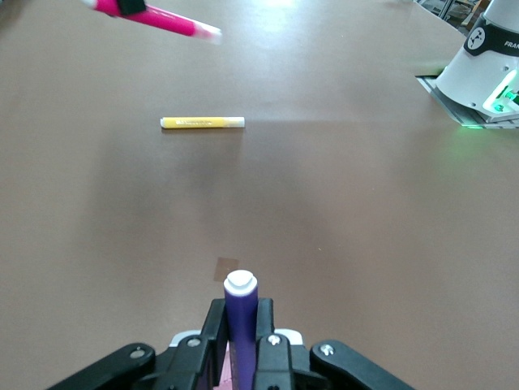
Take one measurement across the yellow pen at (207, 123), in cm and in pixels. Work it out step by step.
Physical size ≈ 13.4 cm
Edges: (160, 123), (244, 123)
Apparent size = 244 - 160 = 84 px
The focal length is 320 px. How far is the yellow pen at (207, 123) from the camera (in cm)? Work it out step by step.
Distance from the camera = focal length · physical size / apparent size = 320 · 13.4 / 84 = 51.0 cm
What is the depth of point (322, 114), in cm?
57.6
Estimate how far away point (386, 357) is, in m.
0.308
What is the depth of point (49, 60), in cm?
59.9
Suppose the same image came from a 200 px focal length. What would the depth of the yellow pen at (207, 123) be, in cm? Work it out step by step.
Distance from the camera = focal length · physical size / apparent size = 200 · 13.4 / 84 = 31.9 cm
